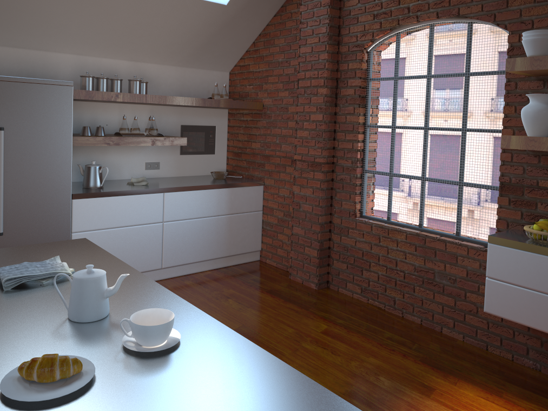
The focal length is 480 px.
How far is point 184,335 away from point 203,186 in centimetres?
333

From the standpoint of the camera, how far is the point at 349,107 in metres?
4.11

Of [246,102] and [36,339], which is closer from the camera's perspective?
[36,339]

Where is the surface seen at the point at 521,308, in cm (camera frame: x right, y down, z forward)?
(143, 59, 285)

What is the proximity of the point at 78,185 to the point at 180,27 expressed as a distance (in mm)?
1773

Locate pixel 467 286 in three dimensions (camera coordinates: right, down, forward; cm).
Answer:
(136, 57, 346)

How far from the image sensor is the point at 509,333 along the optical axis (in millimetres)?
3267

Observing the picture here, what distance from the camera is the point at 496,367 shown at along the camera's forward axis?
3184 mm

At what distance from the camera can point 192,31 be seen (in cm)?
457

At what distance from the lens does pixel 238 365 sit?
124 centimetres

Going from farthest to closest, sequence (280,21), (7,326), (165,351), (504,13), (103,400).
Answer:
1. (280,21)
2. (504,13)
3. (7,326)
4. (165,351)
5. (103,400)

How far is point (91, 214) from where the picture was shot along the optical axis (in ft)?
13.1

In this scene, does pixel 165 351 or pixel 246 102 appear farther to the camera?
pixel 246 102

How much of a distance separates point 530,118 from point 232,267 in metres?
3.17

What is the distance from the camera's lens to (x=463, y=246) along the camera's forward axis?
3456mm

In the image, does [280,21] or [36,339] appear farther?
[280,21]

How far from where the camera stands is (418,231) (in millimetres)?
3788

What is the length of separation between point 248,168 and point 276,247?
3.08 ft

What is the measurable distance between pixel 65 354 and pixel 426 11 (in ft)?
10.9

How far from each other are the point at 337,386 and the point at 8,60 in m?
3.68

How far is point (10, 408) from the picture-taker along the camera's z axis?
1.03 meters

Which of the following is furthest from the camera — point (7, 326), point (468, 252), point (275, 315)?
point (275, 315)

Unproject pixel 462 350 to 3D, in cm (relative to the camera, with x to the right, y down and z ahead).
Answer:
(129, 98, 340)
